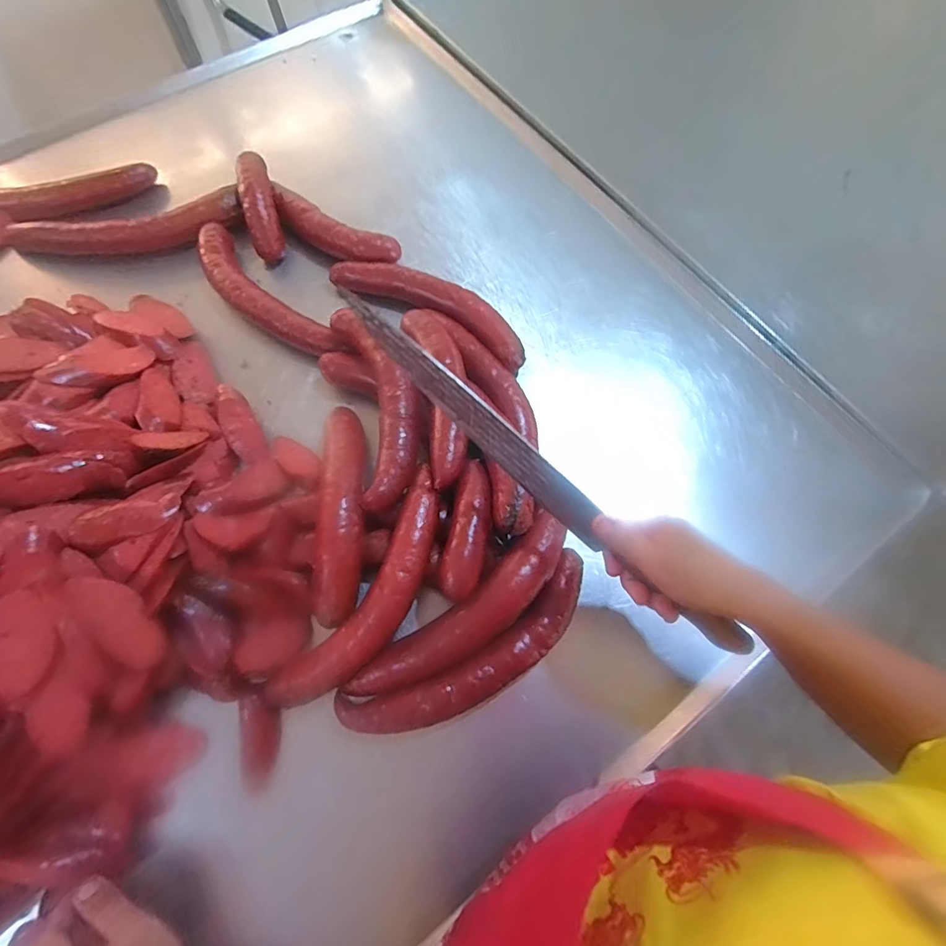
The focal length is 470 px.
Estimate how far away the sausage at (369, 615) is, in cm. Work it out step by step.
Endpoints: (435, 491), (280, 708)
Actual size ≈ 23.5 cm
Size in the image = √((435 − 280)² + (708 − 491)²) = 267 px
Depth = focal length × actual size / size in the image = 470 × 23.5 / 267 = 41.4 cm
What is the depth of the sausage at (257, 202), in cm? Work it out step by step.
Endpoints: (246, 151), (272, 267)
Actual size ≈ 15.0 cm
Size in the image = √((272 − 246)² + (267 − 151)²) = 119 px
Depth = focal length × actual size / size in the image = 470 × 15.0 / 119 = 59.2 cm
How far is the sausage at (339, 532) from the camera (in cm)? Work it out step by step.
Endpoints: (348, 408), (334, 628)
Actual size ≈ 21.0 cm
Size in the image = √((348 − 334)² + (628 − 408)²) = 220 px
Depth = focal length × actual size / size in the image = 470 × 21.0 / 220 = 44.9 cm
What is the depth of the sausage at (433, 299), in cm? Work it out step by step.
Endpoints: (334, 264), (524, 360)
Actual size ≈ 25.9 cm
Size in the image = √((524 − 334)² + (360 − 264)²) = 213 px
Depth = focal length × actual size / size in the image = 470 × 25.9 / 213 = 57.2 cm
